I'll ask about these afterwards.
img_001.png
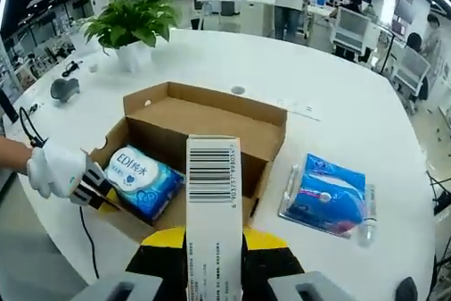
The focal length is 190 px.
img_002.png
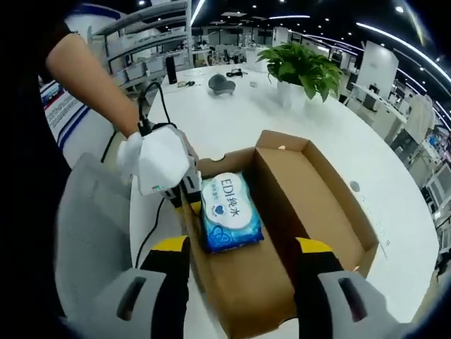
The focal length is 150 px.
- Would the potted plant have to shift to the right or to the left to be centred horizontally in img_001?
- right
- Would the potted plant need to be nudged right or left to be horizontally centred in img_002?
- left
